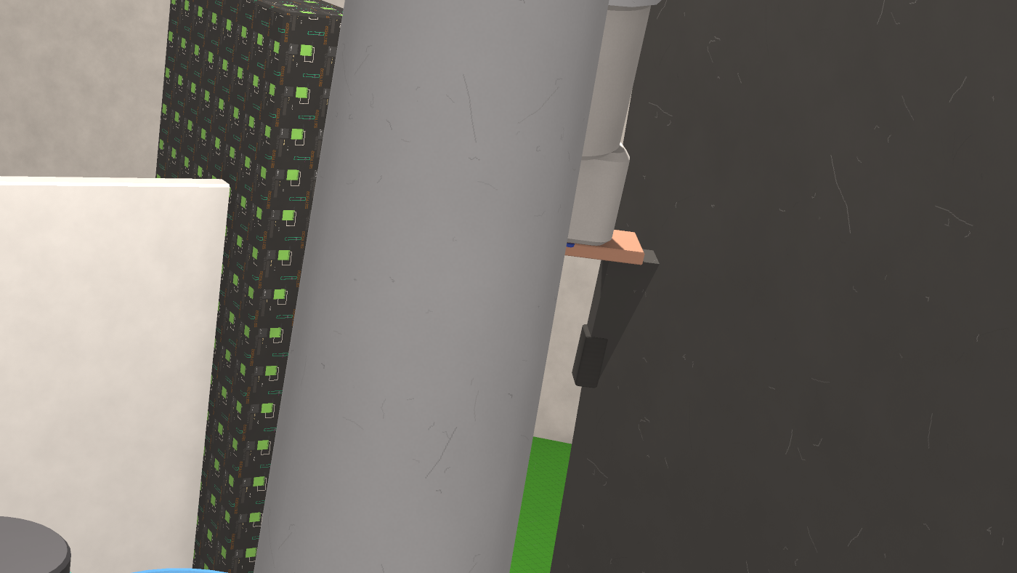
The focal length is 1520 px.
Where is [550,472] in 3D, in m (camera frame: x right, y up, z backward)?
(0.097, -0.432, -3.540)

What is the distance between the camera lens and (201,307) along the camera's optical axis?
2.358 meters

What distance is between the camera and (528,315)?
39.6 centimetres

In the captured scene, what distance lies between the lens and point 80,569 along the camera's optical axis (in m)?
2.390

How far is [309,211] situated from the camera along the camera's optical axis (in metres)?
2.256

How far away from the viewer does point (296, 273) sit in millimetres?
2278

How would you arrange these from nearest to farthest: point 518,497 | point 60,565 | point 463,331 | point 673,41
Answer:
point 463,331 → point 518,497 → point 60,565 → point 673,41

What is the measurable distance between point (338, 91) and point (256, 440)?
198.3 centimetres

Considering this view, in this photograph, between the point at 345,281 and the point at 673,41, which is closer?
the point at 345,281

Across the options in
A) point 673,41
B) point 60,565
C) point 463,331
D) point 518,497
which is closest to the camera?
point 463,331

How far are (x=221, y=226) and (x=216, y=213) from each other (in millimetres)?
23

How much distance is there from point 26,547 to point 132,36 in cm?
302.8

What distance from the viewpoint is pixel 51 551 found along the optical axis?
0.771 metres

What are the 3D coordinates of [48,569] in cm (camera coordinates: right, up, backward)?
(-22.8, -14.0, -75.4)

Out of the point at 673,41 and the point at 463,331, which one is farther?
the point at 673,41

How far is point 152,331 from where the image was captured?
2.327 metres

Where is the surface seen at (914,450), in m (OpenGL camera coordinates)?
(0.219, -0.089, -0.821)

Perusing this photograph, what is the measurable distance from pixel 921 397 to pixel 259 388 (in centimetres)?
160.9

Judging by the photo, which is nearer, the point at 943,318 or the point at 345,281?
the point at 345,281

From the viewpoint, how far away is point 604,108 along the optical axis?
2.004ft

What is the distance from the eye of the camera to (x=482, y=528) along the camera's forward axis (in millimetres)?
399

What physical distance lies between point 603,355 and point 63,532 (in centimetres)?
185.8

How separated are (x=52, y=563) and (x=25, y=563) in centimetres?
1.3
